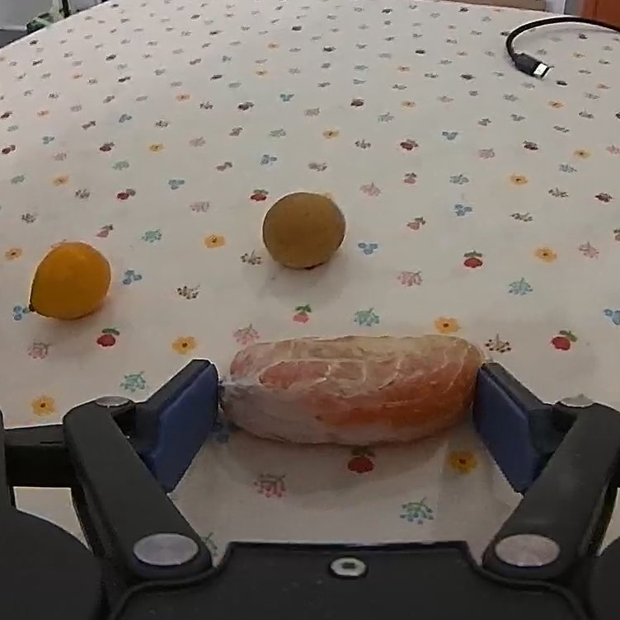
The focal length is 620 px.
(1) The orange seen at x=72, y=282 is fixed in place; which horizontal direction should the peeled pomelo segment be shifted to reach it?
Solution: left
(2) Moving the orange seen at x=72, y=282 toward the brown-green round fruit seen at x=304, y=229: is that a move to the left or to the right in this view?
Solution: right
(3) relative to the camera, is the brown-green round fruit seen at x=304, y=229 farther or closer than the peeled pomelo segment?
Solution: farther
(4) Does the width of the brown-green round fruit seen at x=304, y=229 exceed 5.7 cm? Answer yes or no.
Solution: No
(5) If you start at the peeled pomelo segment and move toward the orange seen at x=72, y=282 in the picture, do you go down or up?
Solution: up
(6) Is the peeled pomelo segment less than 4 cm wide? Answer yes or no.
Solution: Yes
